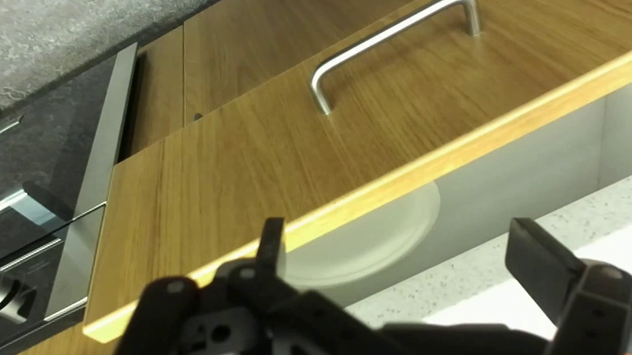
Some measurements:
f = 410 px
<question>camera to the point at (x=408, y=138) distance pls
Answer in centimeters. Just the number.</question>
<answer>21.3</answer>
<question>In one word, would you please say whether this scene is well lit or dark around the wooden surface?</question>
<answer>Well-lit</answer>
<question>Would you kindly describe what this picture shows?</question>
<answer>A black gripper is in front of an open wooden-fronted drawer with a metal handle, with a pale round dish inside and a speckled pale surface nearby.</answer>
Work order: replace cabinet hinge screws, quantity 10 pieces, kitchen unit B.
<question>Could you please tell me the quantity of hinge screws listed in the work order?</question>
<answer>10 pieces</answer>
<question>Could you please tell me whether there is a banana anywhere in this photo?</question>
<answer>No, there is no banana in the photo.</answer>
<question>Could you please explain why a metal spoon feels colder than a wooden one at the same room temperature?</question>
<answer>Metal conducts heat away from your hand faster than wood does.</answer>
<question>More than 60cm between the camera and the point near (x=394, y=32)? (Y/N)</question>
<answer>N</answer>
